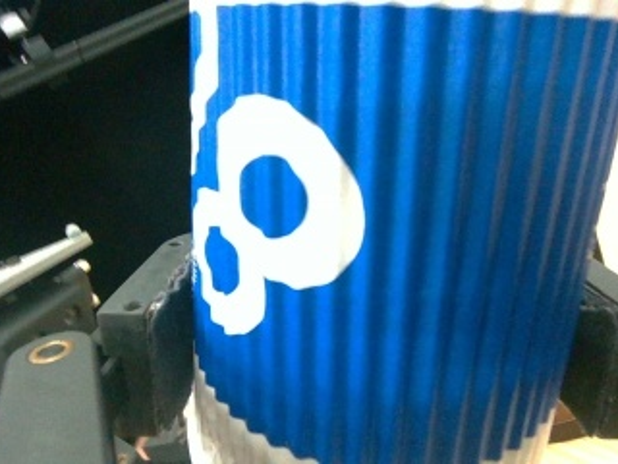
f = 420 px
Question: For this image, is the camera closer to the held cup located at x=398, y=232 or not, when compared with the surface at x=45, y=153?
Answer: yes

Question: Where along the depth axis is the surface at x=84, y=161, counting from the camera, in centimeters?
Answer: About 101.7 centimeters.

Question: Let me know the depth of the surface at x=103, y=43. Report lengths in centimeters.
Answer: Roughly 96.8 centimeters from the viewpoint.

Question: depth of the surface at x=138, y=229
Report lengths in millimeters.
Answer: Its depth is about 1094 millimeters.

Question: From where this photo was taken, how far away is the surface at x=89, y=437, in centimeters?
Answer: It's roughly 4.9 centimeters from the lens.

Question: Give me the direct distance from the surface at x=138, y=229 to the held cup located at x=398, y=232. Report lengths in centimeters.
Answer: Estimated: 113.7 centimeters.

